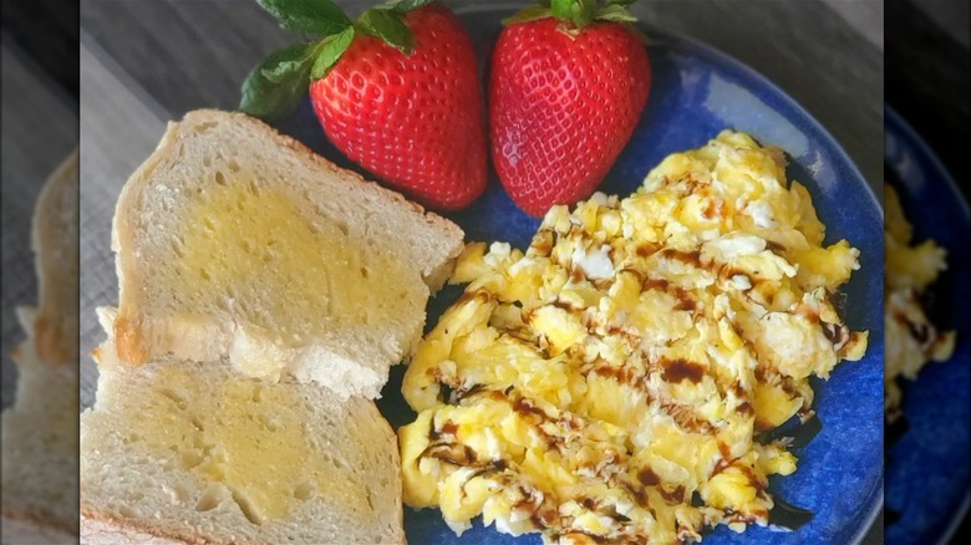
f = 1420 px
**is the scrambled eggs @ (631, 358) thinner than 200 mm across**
yes

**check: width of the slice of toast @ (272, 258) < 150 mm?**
yes

